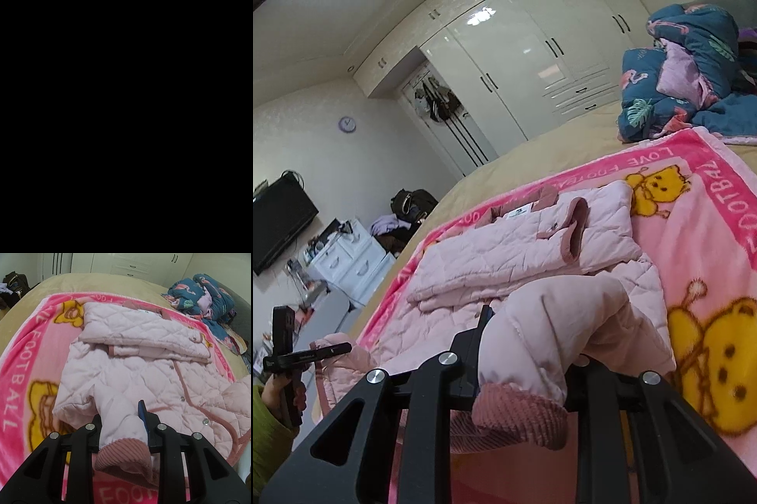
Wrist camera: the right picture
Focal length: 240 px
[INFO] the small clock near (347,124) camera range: 2.0 m.
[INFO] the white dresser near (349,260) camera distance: 1.5 m.
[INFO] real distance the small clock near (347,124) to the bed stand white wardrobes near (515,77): 2.0 m.
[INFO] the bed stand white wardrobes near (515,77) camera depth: 2.0 m.
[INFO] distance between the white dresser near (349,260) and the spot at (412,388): 1.8 m.
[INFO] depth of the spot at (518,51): 1.8 m.
